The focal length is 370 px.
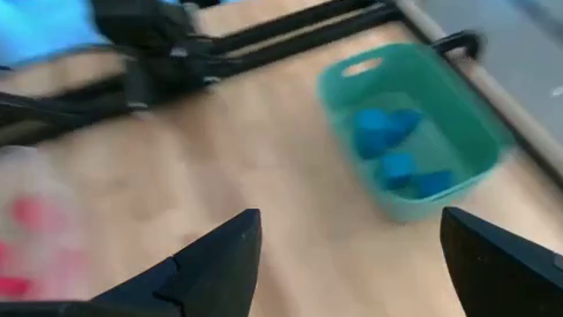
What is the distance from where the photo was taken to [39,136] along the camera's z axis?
0.552 meters

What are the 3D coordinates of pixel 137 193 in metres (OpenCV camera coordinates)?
(-0.177, 0.043, 0.484)

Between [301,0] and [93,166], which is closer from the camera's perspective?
[93,166]

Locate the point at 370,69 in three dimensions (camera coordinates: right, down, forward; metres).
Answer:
(0.115, -0.114, 0.473)

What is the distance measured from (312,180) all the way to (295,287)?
0.426 feet

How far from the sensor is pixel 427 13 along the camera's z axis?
194.8cm

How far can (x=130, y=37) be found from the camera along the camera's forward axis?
48.3 centimetres

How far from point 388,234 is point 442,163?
0.115 metres

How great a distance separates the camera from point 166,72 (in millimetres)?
536

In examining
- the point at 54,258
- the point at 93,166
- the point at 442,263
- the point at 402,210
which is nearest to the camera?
the point at 402,210

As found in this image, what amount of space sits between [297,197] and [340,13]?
0.348 meters

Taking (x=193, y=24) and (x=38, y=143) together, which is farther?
(x=193, y=24)

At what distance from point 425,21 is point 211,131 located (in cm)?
38.2

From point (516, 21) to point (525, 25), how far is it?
0.055m

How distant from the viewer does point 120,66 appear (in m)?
0.623

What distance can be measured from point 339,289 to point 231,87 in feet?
1.091

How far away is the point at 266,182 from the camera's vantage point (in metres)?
0.465

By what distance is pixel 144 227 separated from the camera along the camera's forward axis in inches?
17.87

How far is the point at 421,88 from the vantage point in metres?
0.463

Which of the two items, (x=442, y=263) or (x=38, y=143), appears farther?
(x=38, y=143)

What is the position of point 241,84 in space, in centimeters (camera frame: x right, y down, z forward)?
(-5.8, -11.0, 56.7)

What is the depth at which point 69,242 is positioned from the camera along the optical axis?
0.458m

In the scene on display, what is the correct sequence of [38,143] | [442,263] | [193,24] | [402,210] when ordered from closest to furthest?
1. [402,210]
2. [442,263]
3. [38,143]
4. [193,24]
